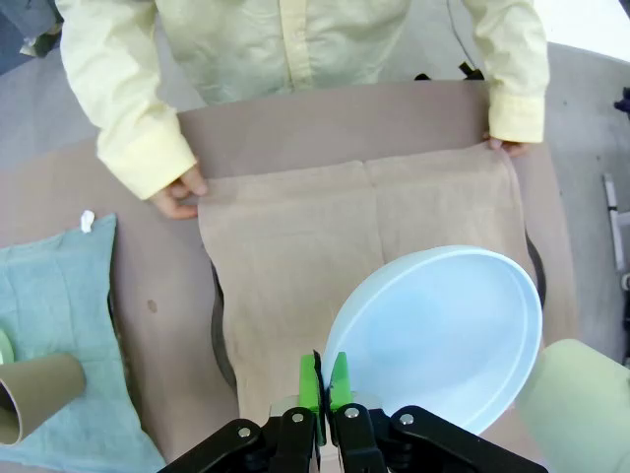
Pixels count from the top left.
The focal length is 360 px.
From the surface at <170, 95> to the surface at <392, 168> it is 1.042 meters.
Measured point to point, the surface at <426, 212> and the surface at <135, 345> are 0.393 meters apart.
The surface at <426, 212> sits 0.423 meters from the camera.
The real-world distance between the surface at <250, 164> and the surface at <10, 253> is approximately 0.345 meters.
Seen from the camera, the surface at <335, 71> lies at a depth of 0.420 meters.
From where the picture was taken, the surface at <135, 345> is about 0.387 meters away.
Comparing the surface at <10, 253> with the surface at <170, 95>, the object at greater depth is the surface at <170, 95>.
